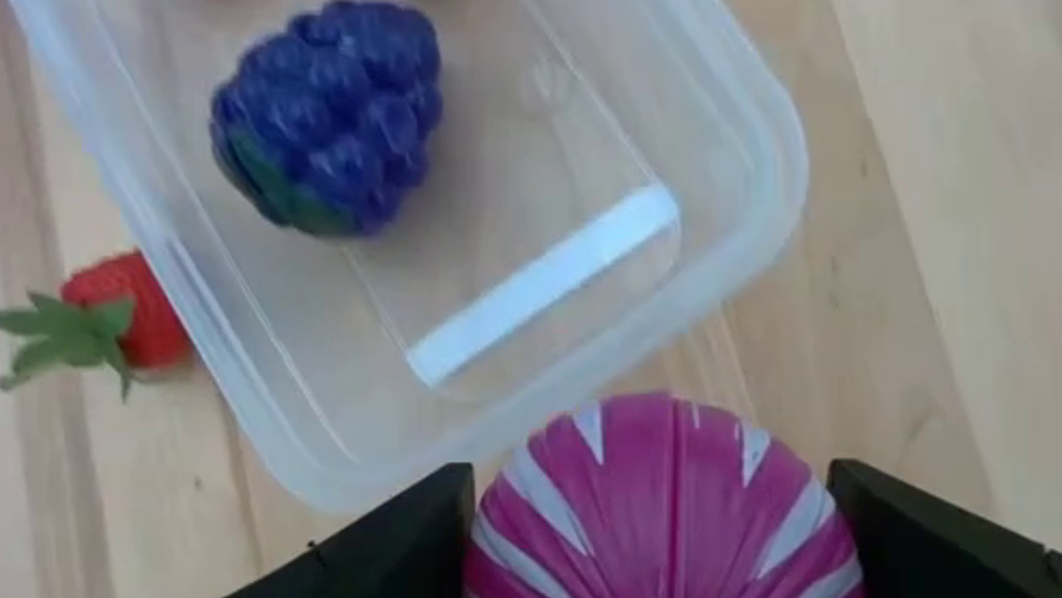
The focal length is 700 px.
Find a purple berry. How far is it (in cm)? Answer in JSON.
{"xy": [334, 115], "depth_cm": 15.1}
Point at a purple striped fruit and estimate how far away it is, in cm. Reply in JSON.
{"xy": [667, 543], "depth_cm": 7.9}
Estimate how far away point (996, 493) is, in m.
0.162
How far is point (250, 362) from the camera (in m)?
0.194
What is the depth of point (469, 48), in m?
0.193
